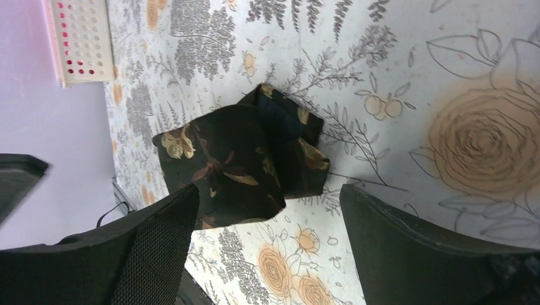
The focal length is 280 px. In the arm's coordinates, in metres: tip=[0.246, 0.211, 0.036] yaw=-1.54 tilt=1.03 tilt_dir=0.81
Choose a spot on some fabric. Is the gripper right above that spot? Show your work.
Fabric: at (220, 154)
Going straight down, the gripper lands at: (275, 188)
Gap right in the picture ≈ -0.020 m
Gap up in the picture ≈ 0.020 m
Picture right, in the arm's axes = (cos(yaw), sin(yaw)) = (cos(-1.54), sin(-1.54)) = (0.031, -1.000)
Picture up, in the arm's axes = (-sin(yaw), cos(yaw)) = (1.000, 0.031)
Move = gap right · picture right + gap up · picture up = -0.020 · (0.031, -1.000) + 0.020 · (1.000, 0.031) = (0.019, 0.021) m
Goal = tip + move = (0.246, 0.211) + (0.019, 0.021) = (0.265, 0.232) m
Distance to move = √(0.019² + 0.021²) = 0.028 m
Lined up (within 0.02 m)? 0.028 ≥ 0.02, so no
